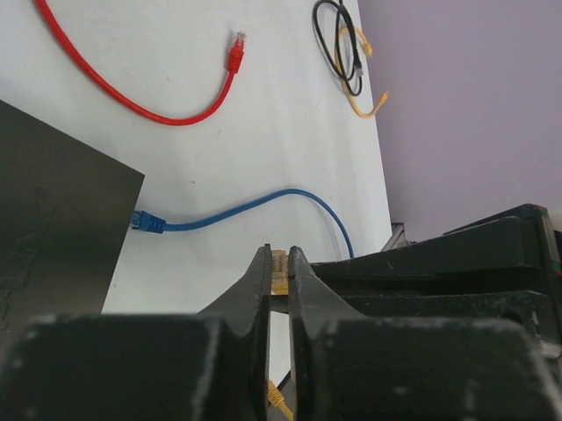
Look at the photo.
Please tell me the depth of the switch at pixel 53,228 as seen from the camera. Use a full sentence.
The switch at pixel 53,228 has a depth from the camera of 0.183 m.
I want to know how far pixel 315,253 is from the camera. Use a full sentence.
The picture puts pixel 315,253 at a depth of 0.471 m.
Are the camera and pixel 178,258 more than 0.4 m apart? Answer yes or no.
No
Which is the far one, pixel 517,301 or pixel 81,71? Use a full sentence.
Looking at pixel 517,301 and pixel 81,71, the one further back is pixel 81,71.
